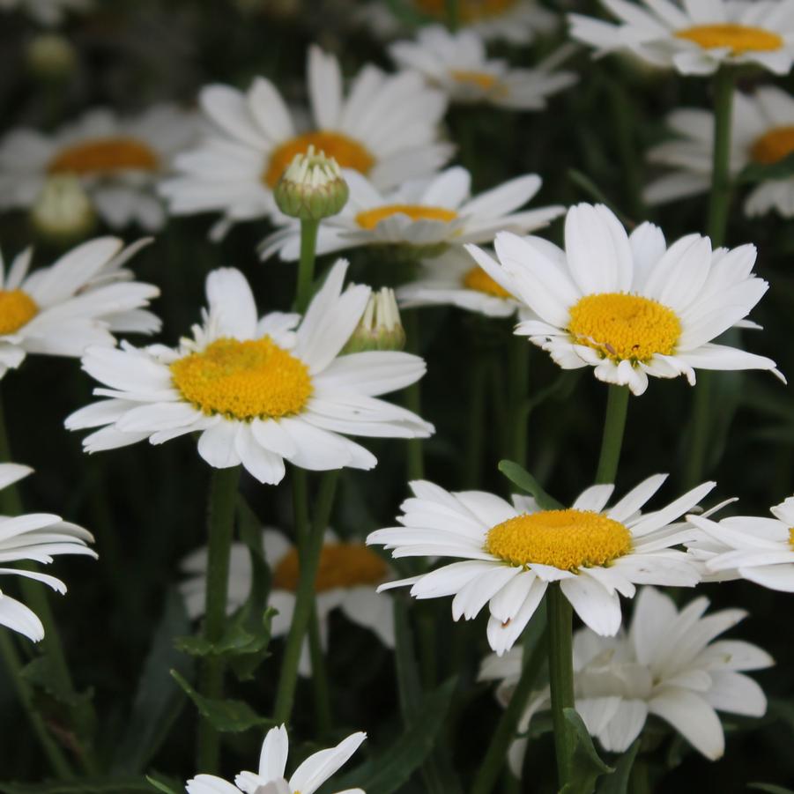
Question: How far off is the white daisy flower at pixel (x=256, y=384) from whoever took this picture?
Answer: 371 millimeters.

Question: How far off is the flower stem at pixel (x=217, y=604) from whoever took this picture?
Answer: 379 millimeters.

Question: How far off is the green leaf at pixel (x=154, y=693) from whoever took this picture?
Answer: 419 millimeters.

Question: How far off is the yellow disc floret at pixel (x=560, y=539) from whoever took this picture?
Answer: 332 millimeters.

